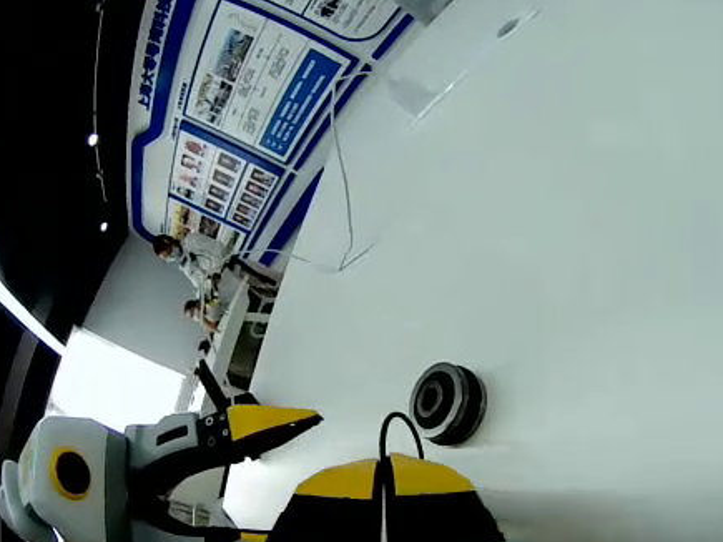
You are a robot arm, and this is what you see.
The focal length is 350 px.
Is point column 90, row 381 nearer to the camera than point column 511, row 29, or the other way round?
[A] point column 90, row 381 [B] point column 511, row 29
B
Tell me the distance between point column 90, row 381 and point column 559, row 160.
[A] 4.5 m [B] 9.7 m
A
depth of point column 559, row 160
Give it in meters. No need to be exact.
0.2 m
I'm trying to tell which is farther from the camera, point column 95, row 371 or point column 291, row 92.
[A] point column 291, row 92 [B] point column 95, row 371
B
